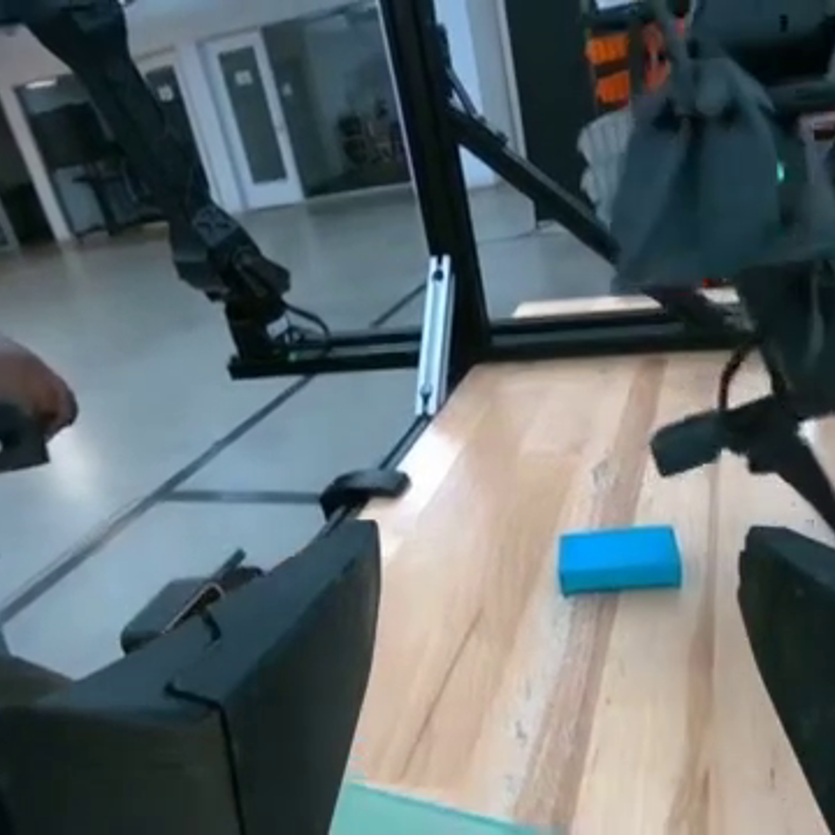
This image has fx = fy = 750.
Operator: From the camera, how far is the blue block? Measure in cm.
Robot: About 38.4 cm.
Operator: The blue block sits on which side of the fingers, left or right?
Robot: Right.
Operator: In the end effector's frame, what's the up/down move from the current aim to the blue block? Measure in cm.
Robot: 14.6 cm down.
